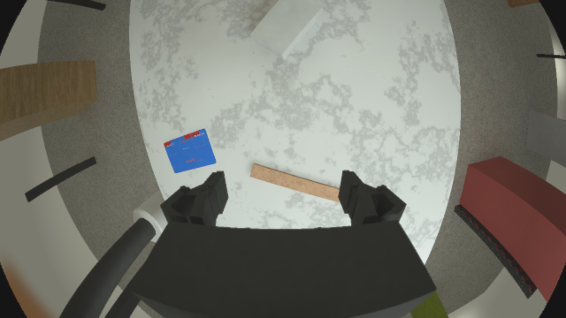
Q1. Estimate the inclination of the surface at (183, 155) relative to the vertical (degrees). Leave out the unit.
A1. 90

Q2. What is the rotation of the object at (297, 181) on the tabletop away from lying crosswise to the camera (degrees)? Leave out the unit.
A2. 16

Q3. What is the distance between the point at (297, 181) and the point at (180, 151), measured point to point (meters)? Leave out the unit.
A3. 0.183

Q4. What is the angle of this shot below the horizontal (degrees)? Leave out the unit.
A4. 70

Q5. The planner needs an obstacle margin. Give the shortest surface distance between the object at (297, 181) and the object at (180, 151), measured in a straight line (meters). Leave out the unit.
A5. 0.054

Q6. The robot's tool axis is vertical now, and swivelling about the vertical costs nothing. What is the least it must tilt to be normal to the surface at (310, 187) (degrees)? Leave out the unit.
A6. 0

